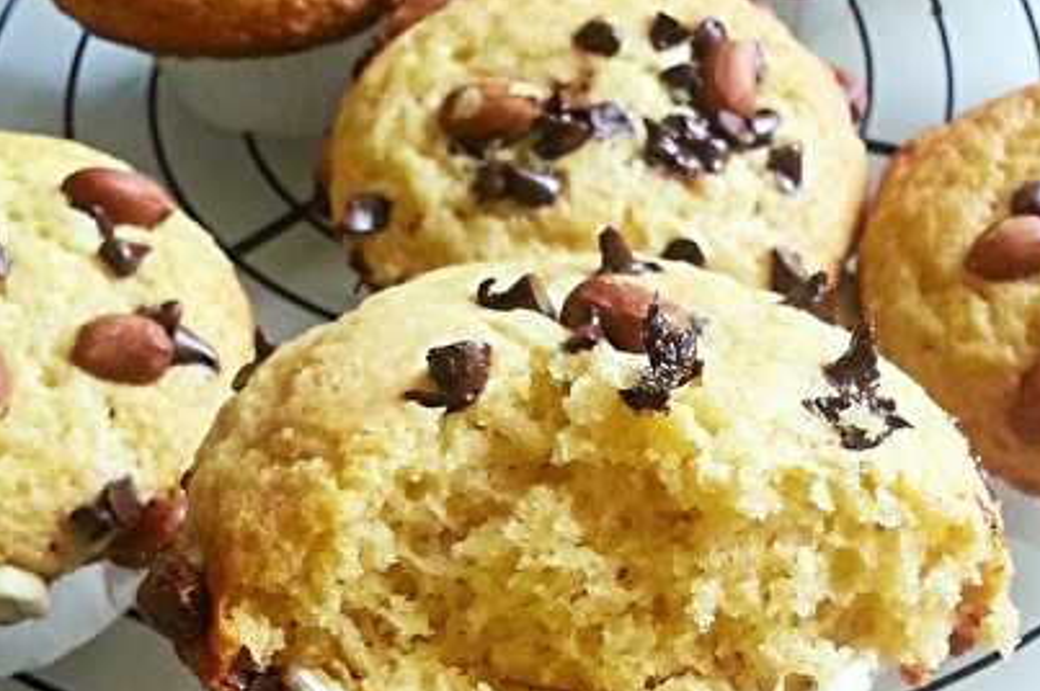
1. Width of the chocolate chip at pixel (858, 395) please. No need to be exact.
1 cm
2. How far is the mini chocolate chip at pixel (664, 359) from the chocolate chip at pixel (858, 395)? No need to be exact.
2 cm
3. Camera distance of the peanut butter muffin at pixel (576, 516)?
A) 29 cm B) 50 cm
A
